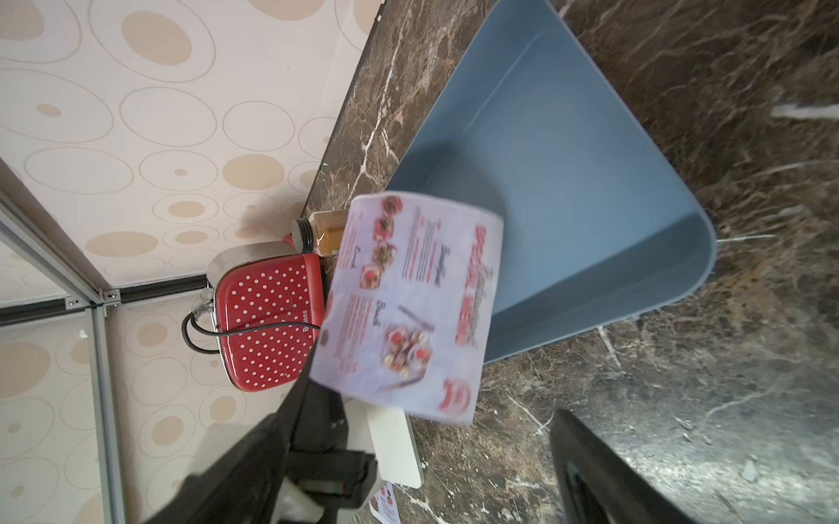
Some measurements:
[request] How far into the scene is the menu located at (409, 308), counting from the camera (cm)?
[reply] 20.5 cm
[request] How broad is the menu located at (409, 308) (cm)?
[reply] 12.7 cm
